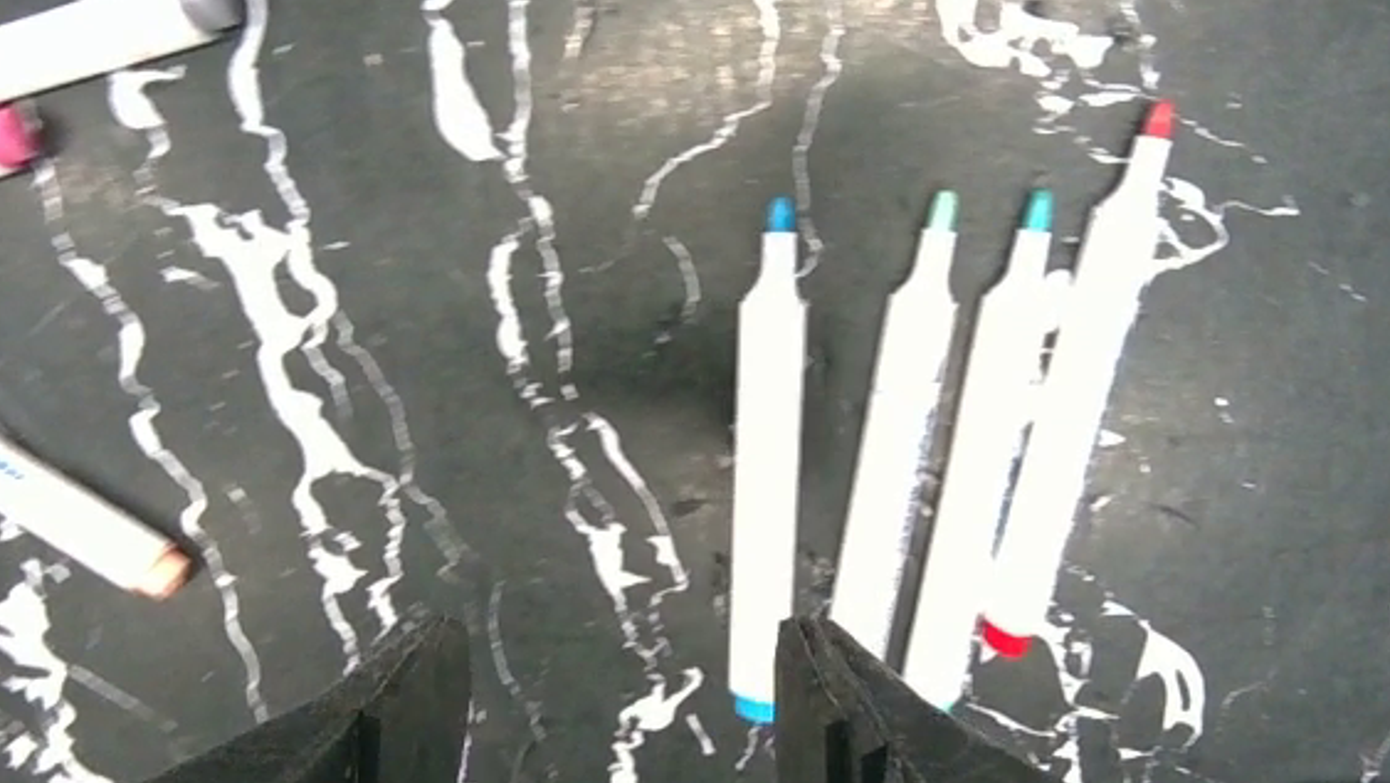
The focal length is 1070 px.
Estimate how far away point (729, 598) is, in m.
0.241
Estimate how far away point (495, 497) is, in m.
0.239
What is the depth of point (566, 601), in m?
0.246
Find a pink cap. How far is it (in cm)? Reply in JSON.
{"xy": [3, 127], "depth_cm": 21.5}
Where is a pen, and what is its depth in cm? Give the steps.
Position in the image: (774, 312)
Endpoints: (756, 719), (777, 201)
Size in pixels = √((777 − 756)² + (719 − 201)²) = 518 px
Actual size ≈ 11.3 cm
Depth = focal length × actual size ÷ size in pixels = 1070 × 11.3 ÷ 518 = 23.3 cm
